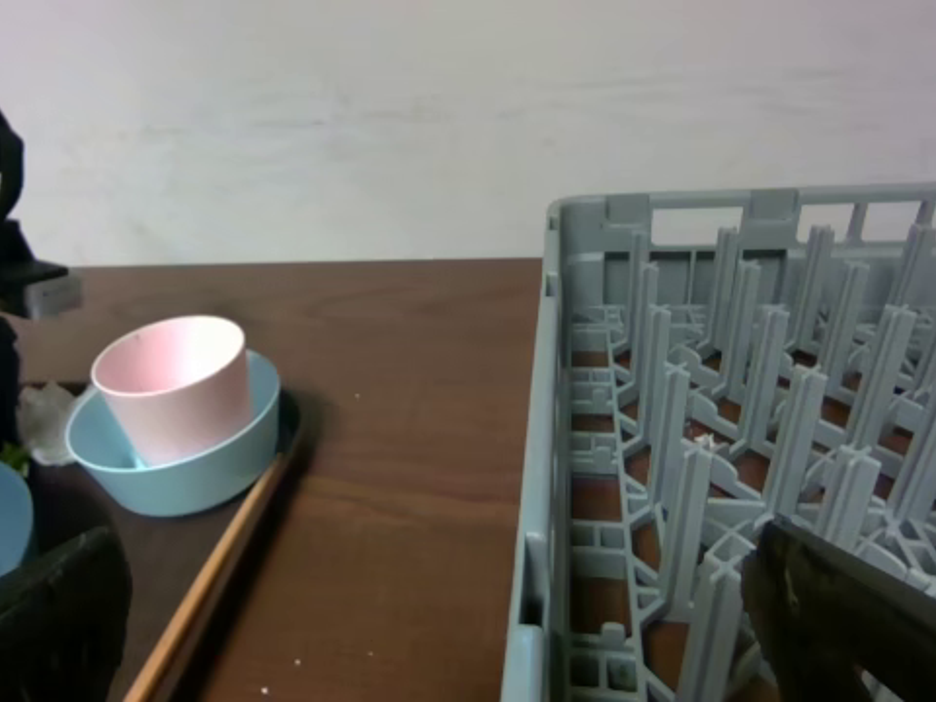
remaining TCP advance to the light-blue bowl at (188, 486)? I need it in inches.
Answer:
Roughly 8 inches ahead of the tips.
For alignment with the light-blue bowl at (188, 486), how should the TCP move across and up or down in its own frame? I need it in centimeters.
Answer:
It's 12 centimeters left and 13 centimeters down in the gripper's frame.
